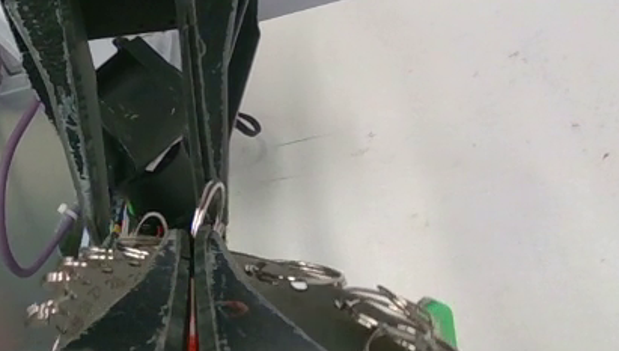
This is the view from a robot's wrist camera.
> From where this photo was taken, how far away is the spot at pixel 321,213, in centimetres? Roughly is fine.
50 cm
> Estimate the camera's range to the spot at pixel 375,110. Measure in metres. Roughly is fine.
0.57 m
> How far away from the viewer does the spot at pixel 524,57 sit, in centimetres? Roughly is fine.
57 cm
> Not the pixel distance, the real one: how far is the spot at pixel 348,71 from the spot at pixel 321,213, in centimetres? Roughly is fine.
17 cm
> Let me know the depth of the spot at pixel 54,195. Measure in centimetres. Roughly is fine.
58 cm
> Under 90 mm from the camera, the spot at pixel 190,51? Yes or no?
no
